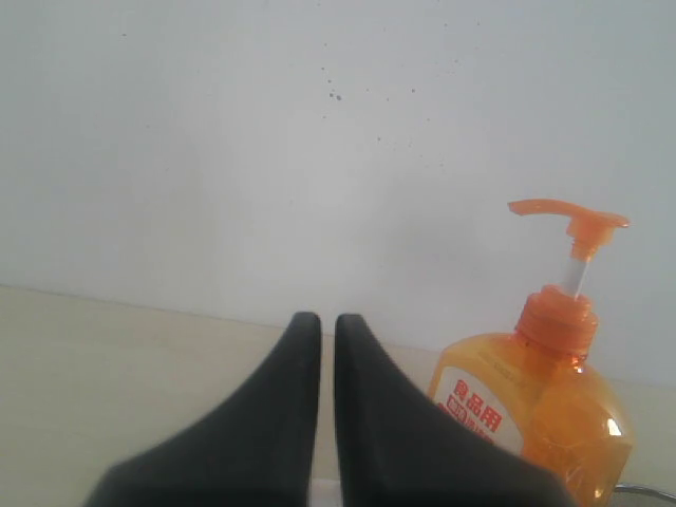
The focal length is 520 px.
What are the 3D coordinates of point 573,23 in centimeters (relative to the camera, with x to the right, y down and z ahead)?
(28.4, -24.7, 62.9)

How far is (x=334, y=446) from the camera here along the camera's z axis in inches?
20.52

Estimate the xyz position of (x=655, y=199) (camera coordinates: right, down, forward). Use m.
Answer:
(0.427, -0.042, 0.702)

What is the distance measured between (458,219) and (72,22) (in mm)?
533

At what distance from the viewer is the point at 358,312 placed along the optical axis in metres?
0.746

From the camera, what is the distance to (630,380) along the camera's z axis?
0.796m

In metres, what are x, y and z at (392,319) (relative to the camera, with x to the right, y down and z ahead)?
(0.082, 0.129, 0.752)

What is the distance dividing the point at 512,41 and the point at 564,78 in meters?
0.081

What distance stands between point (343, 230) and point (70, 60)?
393 mm

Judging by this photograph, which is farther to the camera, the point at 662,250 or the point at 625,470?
the point at 662,250

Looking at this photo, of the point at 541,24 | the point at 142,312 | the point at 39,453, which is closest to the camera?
the point at 39,453

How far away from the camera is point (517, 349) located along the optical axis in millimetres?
270

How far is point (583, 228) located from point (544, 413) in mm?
91

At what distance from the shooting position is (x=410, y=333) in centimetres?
76.0

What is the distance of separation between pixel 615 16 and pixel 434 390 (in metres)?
0.551

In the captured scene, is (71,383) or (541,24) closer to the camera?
(71,383)

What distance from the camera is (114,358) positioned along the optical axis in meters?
0.597

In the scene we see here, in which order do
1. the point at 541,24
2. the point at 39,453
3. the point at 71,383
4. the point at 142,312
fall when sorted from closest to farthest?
the point at 39,453 < the point at 71,383 < the point at 541,24 < the point at 142,312

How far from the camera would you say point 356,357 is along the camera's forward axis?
0.305ft

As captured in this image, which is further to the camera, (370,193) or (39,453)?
(370,193)

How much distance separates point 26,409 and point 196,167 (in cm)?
32.6

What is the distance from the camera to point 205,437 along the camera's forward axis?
0.065 meters

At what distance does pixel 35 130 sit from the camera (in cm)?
65.0
